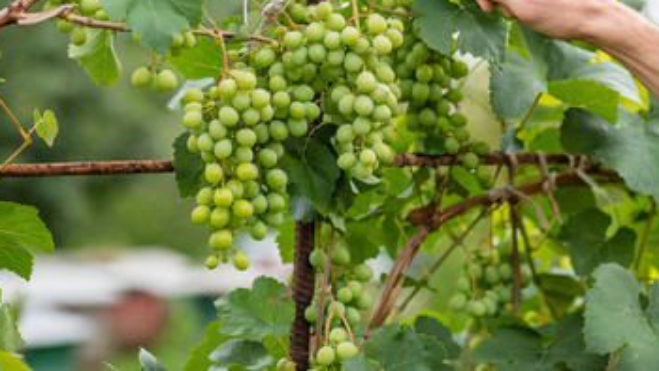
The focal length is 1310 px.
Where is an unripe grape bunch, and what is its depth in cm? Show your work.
Location: (290, 110)
Edge pixels: (192, 219), (385, 19)
Span in the image = sqrt((385 - 192)^2 + (219 - 19)^2) = 278 px
Actual span: about 18.9 cm
Distance from the camera = focal length * actual span / span in the image = 1310 * 18.9 / 278 = 89.1 cm
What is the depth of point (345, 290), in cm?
99.5
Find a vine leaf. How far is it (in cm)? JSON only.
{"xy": [635, 145], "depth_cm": 109.8}
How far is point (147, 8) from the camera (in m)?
0.83
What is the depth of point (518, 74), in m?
1.07
